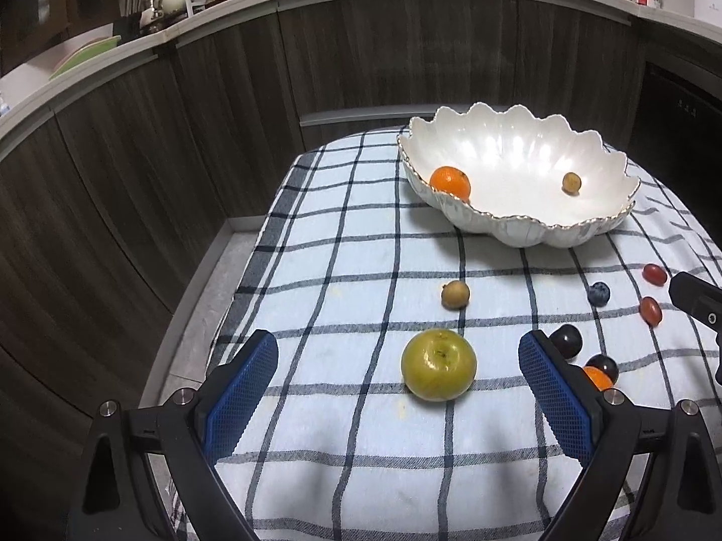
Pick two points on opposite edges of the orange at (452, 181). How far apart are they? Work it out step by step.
Real span ≈ 4.4 cm
Opposite edges: (432, 173), (470, 188)
Span in the image = √((470 − 432)² + (188 − 173)²) = 41 px
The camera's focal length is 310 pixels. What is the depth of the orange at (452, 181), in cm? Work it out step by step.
Depth = focal length × real span ÷ span in the image = 310 × 4.4 ÷ 41 = 33.3 cm
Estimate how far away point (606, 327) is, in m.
0.214
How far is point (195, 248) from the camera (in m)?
0.842
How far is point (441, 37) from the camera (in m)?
0.622
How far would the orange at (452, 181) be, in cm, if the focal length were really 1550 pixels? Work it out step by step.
Depth = focal length × real span ÷ span in the image = 1550 × 4.4 ÷ 41 = 166.3 cm
